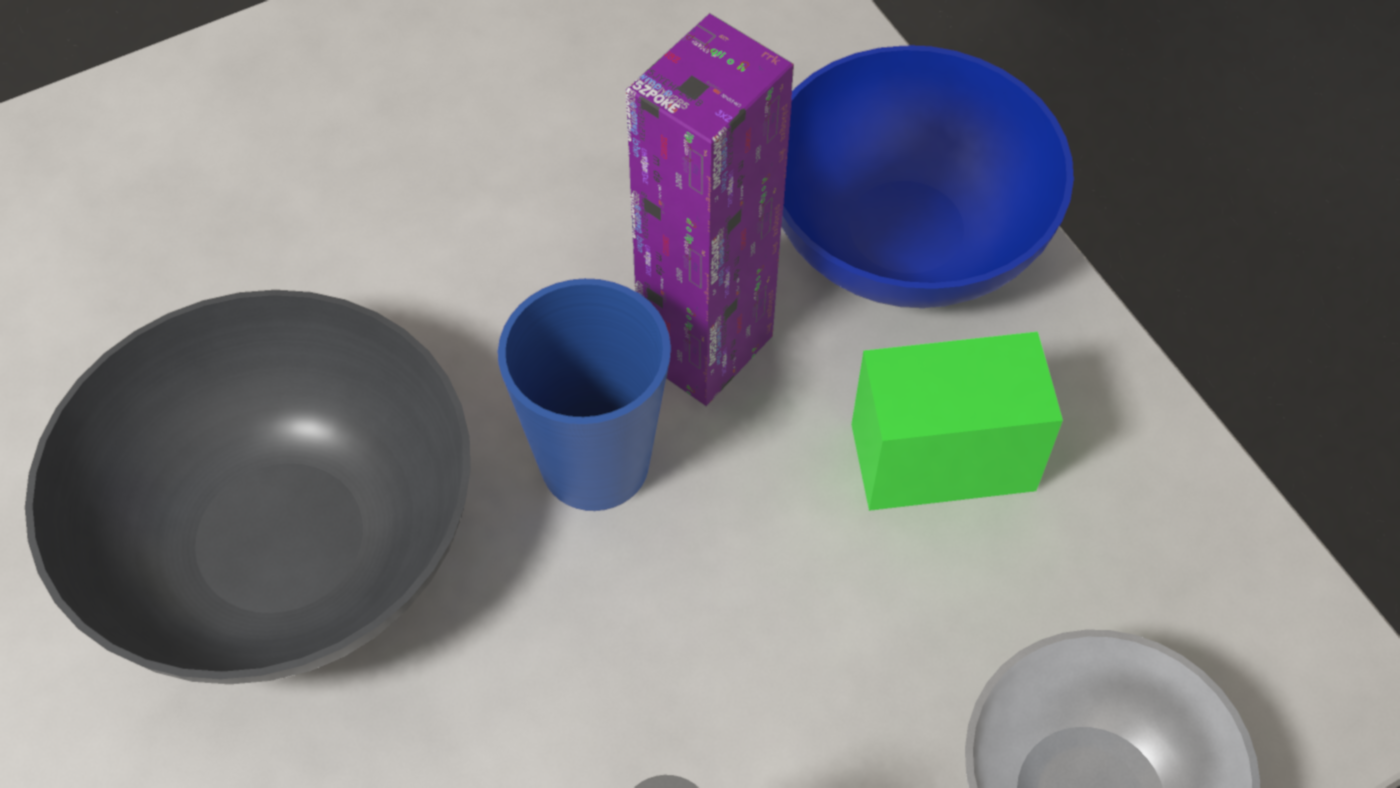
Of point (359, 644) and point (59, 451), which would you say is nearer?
point (359, 644)

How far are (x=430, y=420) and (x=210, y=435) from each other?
0.334 feet

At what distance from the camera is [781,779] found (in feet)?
2.236

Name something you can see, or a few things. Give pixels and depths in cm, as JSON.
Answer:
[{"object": "bowl", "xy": [922, 175], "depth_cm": 83.2}, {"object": "box", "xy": [710, 198], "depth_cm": 63.9}]

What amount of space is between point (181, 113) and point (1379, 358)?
4.380ft

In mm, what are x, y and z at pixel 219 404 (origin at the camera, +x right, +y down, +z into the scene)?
(-208, 5, 746)

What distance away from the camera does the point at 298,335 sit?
739 millimetres

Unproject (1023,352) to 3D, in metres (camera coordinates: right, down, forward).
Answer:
(0.134, -0.017, 0.712)

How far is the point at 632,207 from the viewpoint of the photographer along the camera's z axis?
684mm

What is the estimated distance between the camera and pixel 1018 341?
715 mm

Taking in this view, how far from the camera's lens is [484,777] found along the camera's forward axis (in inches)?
26.82

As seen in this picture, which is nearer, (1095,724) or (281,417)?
(1095,724)

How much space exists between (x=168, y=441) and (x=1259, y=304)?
4.442ft

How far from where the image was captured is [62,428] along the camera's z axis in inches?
27.42

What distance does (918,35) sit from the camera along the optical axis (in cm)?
200.2

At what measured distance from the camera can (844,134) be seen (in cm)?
82.7

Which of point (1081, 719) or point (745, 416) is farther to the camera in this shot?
point (745, 416)

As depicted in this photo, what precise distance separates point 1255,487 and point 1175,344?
3.504 ft
